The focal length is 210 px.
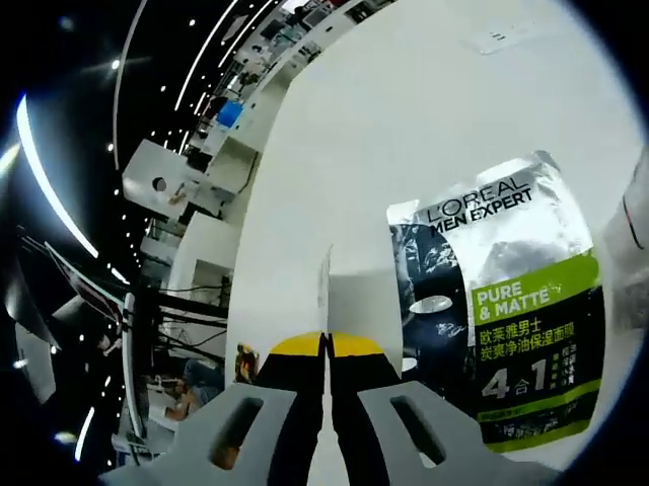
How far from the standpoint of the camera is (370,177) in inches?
6.92

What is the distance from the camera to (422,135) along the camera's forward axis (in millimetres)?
146

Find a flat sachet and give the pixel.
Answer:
[507,304]

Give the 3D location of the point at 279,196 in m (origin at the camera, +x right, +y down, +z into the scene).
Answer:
(-0.068, -0.062, 0.301)

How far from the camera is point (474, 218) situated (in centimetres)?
10.0

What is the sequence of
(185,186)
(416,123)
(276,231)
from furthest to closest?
(185,186) → (276,231) → (416,123)

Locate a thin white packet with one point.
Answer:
[323,292]

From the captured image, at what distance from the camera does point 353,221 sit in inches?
6.89

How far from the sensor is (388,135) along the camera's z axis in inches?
6.88

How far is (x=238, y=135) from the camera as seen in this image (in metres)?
2.341

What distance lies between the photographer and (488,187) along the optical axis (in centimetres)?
9.7

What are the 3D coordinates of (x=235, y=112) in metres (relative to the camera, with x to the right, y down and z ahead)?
(-1.176, -1.648, 2.256)

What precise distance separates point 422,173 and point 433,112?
0.064 m

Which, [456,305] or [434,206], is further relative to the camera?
[434,206]

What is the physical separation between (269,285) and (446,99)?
0.268m

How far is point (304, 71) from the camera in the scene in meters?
0.566

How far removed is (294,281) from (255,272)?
0.329 feet

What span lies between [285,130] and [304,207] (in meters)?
0.264

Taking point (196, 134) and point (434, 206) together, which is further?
point (196, 134)
